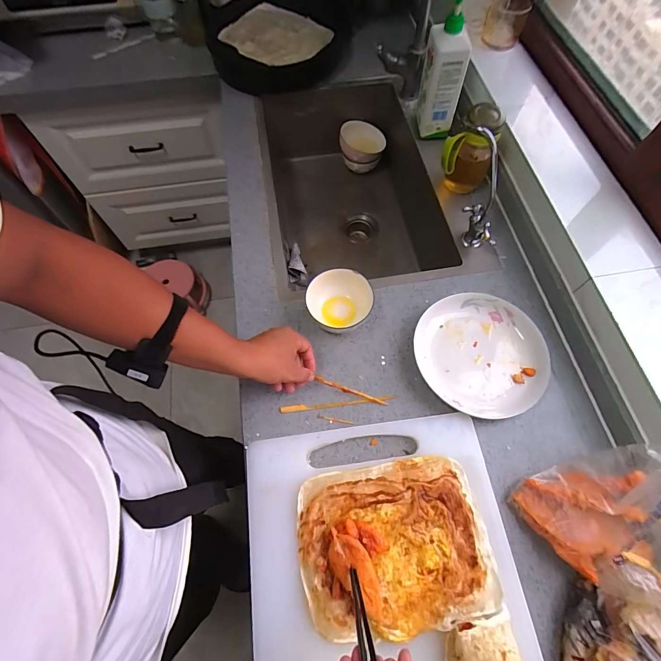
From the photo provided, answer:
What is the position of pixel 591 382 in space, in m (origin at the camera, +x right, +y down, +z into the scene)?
(0.414, 0.082, 0.572)

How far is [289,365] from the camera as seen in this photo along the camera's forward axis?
0.516m

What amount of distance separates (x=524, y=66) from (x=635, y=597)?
988mm

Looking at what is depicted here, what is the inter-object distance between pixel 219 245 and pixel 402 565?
1.522 m

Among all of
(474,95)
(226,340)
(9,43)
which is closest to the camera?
(226,340)

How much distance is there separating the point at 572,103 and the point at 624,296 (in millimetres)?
422

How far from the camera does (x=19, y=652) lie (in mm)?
213

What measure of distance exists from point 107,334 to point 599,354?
69.5cm

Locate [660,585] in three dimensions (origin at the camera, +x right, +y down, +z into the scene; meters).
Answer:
(0.394, 0.304, 0.430)

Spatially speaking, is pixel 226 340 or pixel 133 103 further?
pixel 133 103

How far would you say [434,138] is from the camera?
0.838 m

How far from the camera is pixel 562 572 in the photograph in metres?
0.489

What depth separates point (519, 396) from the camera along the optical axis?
579 mm

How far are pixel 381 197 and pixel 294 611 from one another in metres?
0.947

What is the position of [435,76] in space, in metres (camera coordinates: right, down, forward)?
(0.207, -0.504, 0.714)

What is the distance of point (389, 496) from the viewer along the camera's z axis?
1.701 feet

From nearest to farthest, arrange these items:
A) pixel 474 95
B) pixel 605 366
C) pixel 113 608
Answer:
pixel 113 608 → pixel 605 366 → pixel 474 95

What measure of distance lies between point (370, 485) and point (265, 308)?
0.356 metres

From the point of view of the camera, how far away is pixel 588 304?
59.4 centimetres

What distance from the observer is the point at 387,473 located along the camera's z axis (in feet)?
1.746

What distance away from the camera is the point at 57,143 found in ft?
3.733

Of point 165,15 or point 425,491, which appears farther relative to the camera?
point 165,15

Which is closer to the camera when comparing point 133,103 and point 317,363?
point 317,363
